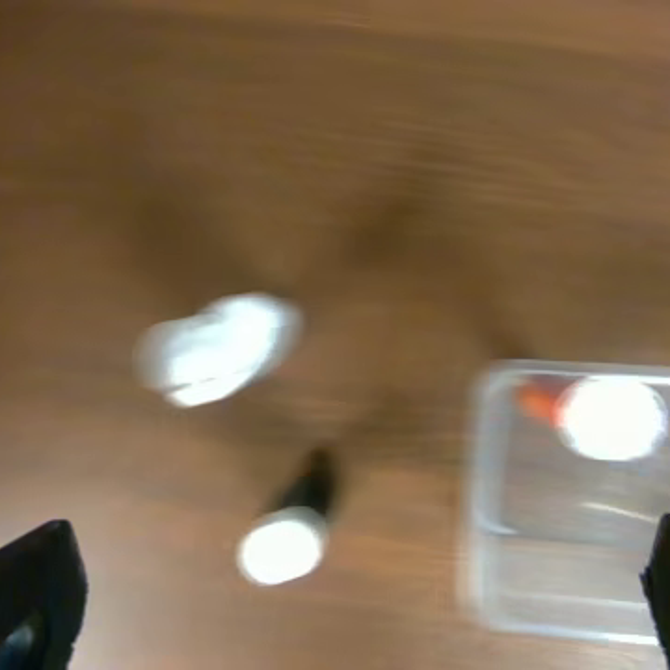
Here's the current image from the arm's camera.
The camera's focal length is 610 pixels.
approach-axis distance from fingertips to the white cap at pixel 281,548 (cm): 13.9
sideways alignment to the white cap at pixel 281,548 (cm; positive means right): -4.2
